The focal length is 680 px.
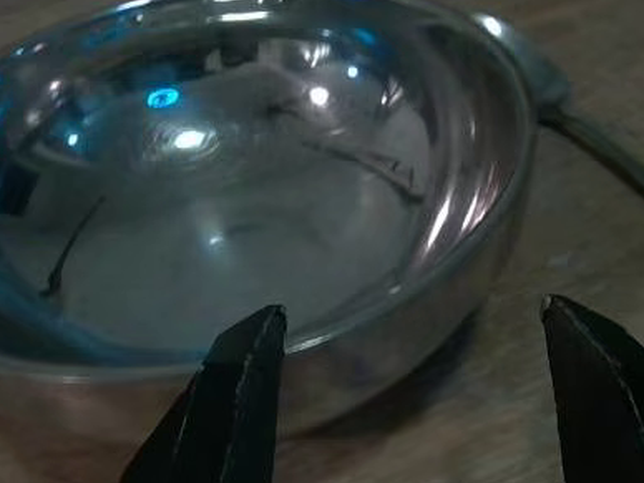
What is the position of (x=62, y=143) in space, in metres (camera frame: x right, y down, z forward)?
(-0.087, -0.033, 0.232)

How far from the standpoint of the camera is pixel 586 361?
0.089 m

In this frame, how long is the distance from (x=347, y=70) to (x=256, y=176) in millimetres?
49

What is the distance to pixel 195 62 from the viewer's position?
24.4 centimetres

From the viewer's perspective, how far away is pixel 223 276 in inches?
8.15

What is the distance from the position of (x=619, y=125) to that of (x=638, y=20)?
0.094 meters

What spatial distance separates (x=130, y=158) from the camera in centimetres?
23.9

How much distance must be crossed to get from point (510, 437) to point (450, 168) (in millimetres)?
79

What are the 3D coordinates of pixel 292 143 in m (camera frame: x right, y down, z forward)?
(-0.010, -0.035, 0.241)

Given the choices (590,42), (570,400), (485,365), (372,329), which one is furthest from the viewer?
(590,42)

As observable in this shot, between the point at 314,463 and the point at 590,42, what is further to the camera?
the point at 590,42

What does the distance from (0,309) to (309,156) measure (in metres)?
0.108

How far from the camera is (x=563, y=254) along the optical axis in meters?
0.214

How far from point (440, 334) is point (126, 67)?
0.518 ft

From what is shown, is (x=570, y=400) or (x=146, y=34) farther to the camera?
(x=146, y=34)

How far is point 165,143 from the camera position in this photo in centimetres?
24.3

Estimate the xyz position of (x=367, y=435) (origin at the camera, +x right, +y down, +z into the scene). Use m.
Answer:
(0.012, 0.050, 0.176)

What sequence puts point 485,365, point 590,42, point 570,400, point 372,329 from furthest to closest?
point 590,42 → point 485,365 → point 372,329 → point 570,400

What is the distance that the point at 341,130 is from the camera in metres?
0.236

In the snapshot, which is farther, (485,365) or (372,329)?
(485,365)

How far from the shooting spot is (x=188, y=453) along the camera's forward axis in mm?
75

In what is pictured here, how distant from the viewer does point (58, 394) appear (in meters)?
0.132

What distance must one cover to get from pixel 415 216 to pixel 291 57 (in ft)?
0.259
